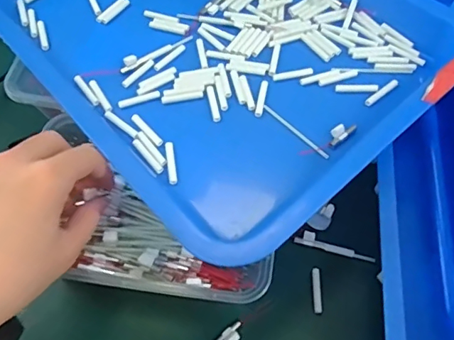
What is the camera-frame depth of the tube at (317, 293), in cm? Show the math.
Edges: (315, 267), (318, 314)
Physical size across the line of sight ≈ 3.3 cm
Size in the image = √((318 - 315)² + (314 - 267)²) = 47 px
Focal length ≈ 500 px
Depth = focal length × physical size / size in the image = 500 × 3.3 / 47 = 35.1 cm
